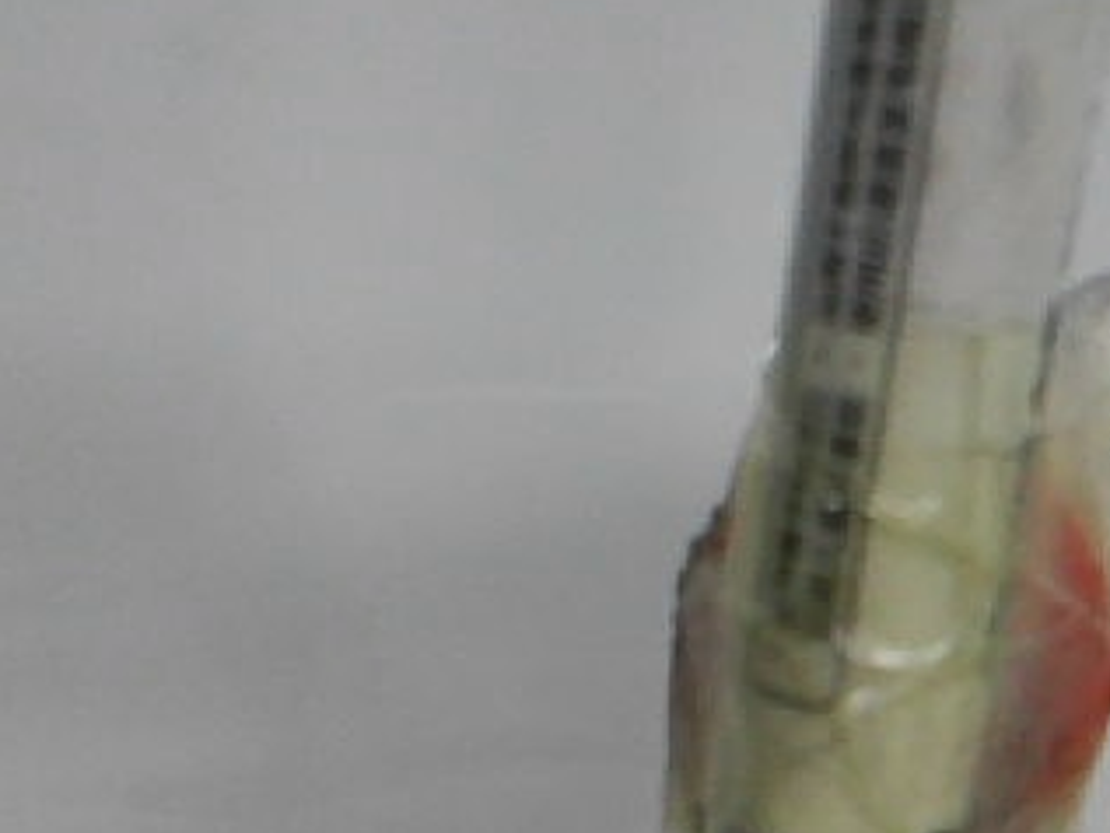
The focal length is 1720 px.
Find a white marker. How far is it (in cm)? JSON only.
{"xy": [849, 593], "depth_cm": 8.5}
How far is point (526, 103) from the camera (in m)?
0.163
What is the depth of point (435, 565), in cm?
16.6
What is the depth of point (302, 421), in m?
0.163
